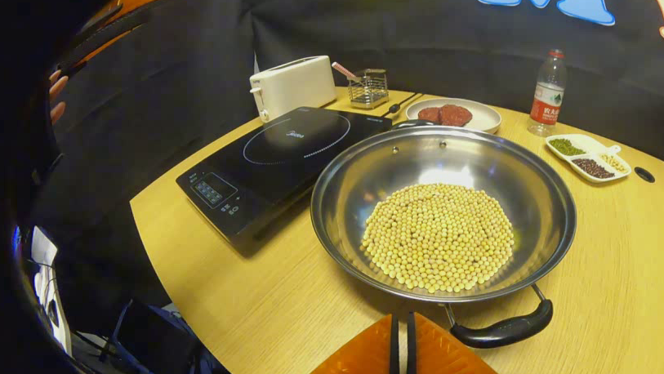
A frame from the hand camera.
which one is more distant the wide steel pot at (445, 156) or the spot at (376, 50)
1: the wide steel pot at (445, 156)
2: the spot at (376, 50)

2: the spot at (376, 50)

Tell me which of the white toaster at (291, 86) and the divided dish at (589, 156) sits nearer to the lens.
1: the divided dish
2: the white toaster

1: the divided dish

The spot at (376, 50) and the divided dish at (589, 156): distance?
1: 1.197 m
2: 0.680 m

2: 0.680 m

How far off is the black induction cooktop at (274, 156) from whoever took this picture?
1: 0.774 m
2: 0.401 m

2: 0.401 m

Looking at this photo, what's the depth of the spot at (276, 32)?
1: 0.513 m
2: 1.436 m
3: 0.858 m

3: 0.858 m

